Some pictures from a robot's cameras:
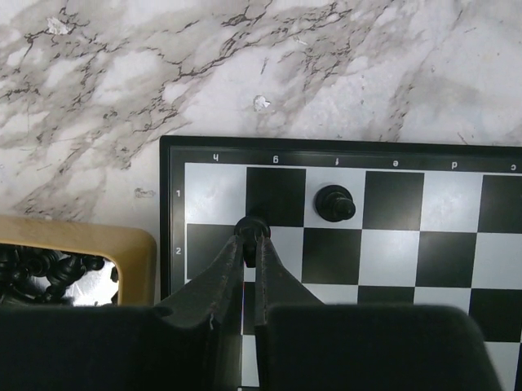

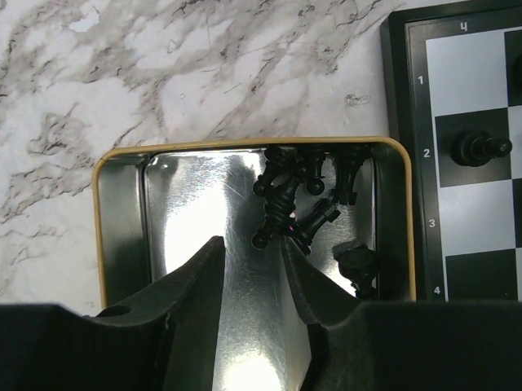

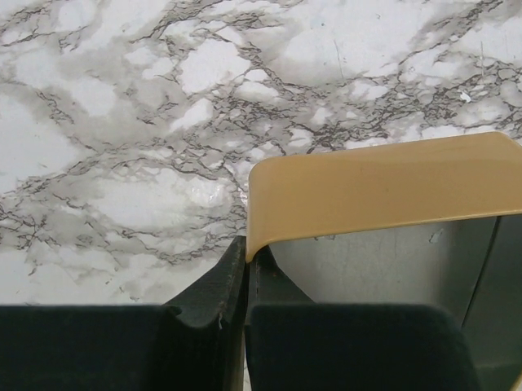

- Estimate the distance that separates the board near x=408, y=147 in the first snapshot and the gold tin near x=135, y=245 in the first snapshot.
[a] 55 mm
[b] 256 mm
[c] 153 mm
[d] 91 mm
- c
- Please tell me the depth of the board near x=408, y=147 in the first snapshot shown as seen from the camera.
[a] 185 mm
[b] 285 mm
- a
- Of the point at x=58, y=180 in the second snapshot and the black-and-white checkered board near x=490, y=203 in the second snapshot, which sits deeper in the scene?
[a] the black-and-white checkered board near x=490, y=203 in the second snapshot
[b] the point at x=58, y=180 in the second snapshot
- b
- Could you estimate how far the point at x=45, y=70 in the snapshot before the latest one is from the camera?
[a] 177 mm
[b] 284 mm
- a
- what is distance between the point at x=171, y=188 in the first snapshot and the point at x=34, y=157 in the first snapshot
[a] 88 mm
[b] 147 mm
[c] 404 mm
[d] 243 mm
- a
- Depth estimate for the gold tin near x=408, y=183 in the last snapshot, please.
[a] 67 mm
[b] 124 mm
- b
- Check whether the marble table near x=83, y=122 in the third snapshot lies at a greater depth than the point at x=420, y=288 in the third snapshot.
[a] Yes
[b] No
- a
